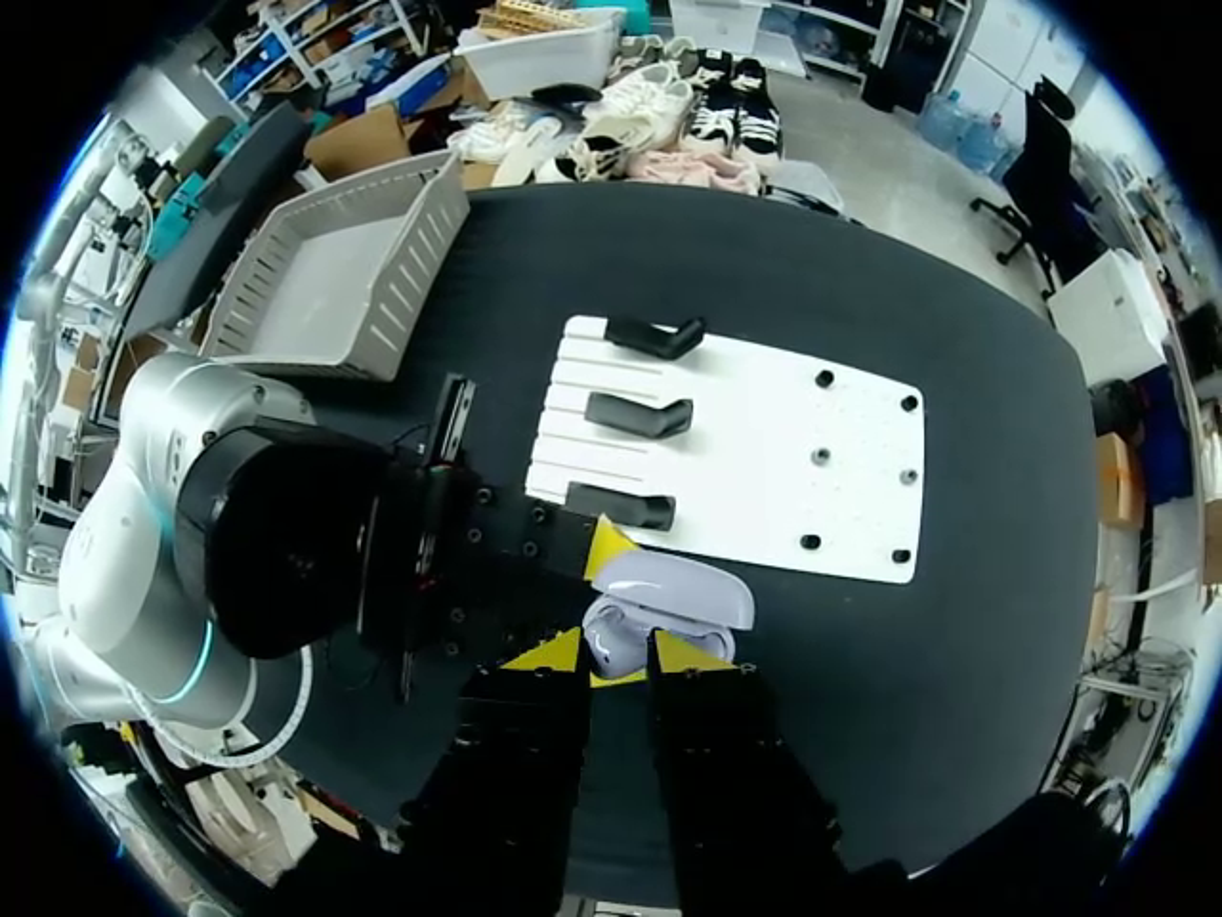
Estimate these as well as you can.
<question>would the raised lid at pixel 678,591 be more than 3.6 cm across</question>
<answer>no</answer>
<question>Where along the depth axis is the raised lid at pixel 678,591, counting from the camera?</question>
<answer>approx. 10.8 cm</answer>
<question>Quick one: depth of the small pale earbud at pixel 615,640?</question>
<answer>approx. 10.9 cm</answer>
